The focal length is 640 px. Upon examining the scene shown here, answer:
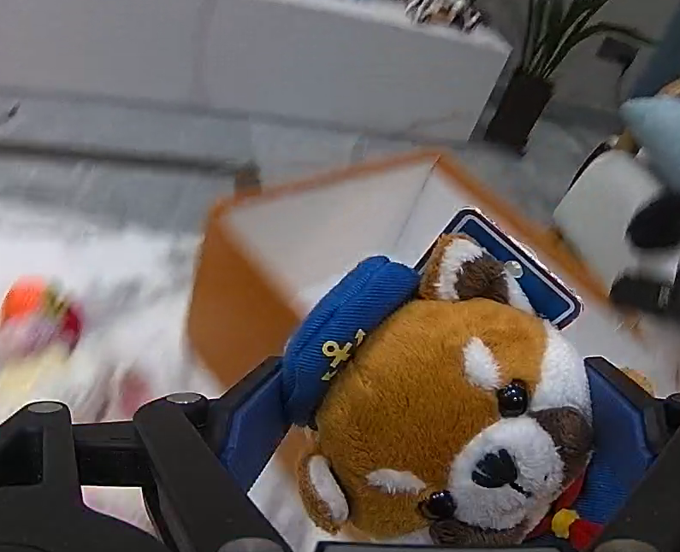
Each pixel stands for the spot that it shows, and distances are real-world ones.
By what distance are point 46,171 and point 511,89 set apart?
123.0 centimetres

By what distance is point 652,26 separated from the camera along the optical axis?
185.8 centimetres

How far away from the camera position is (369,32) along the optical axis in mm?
1405

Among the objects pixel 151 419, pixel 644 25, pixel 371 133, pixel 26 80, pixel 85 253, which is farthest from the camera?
pixel 644 25

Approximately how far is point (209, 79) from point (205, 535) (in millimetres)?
1422

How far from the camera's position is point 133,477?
9.8cm

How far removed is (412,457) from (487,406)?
0.018 meters

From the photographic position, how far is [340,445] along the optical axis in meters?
0.131

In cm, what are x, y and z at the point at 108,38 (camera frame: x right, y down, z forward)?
(-51.4, -49.3, 124.3)

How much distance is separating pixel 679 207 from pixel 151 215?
1.026 meters

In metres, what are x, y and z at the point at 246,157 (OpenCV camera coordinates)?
(-0.207, -0.254, 1.370)

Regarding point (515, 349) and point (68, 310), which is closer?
point (515, 349)

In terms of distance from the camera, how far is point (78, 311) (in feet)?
1.264

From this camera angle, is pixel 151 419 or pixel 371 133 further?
pixel 371 133

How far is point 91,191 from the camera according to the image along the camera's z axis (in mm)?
1138

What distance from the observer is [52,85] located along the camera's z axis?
127.7cm

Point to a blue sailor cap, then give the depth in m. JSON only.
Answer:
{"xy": [344, 332], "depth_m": 0.139}

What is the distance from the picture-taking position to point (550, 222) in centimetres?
156.0
